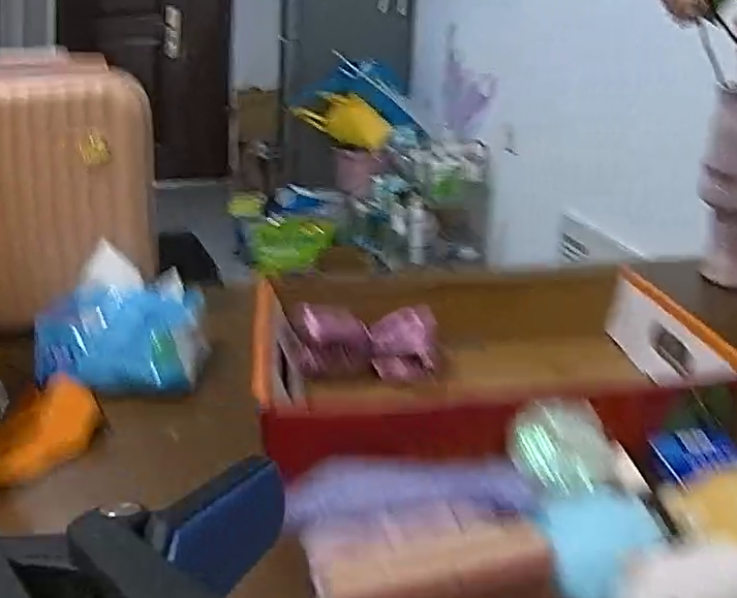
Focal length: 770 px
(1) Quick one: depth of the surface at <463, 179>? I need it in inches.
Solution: 90.0 inches
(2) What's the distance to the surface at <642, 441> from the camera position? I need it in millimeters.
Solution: 475 millimeters
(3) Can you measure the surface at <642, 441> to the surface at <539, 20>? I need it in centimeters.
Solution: 167.6 centimeters
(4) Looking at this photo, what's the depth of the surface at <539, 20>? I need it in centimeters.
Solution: 190.8 centimeters
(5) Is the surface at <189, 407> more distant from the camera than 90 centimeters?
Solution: No
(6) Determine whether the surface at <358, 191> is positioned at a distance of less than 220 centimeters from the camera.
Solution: No
